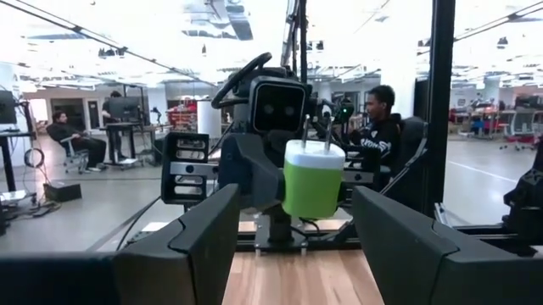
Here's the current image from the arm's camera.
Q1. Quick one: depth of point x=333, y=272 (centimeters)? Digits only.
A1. 58.2

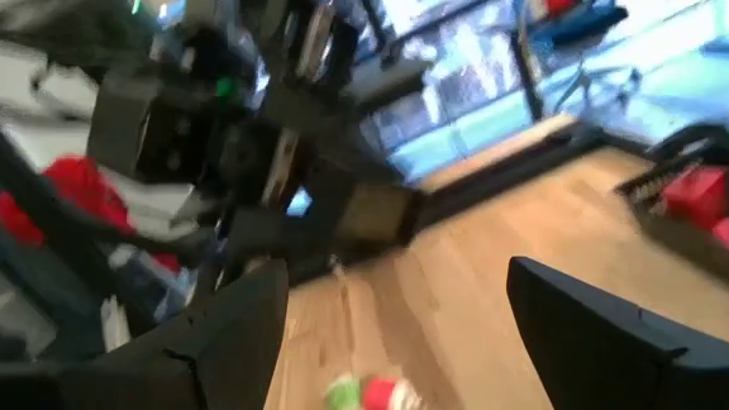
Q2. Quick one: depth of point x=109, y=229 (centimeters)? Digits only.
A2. 55.2

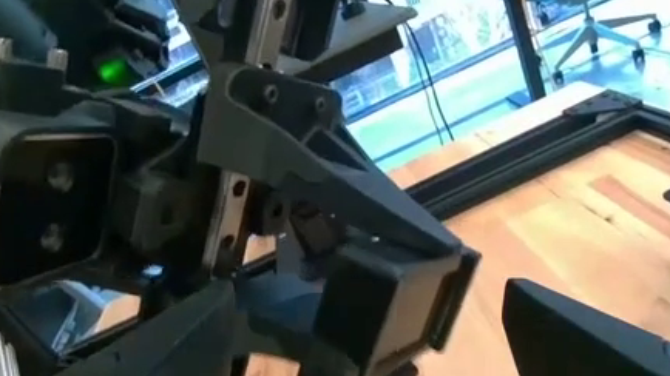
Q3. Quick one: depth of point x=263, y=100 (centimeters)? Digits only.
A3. 15.2

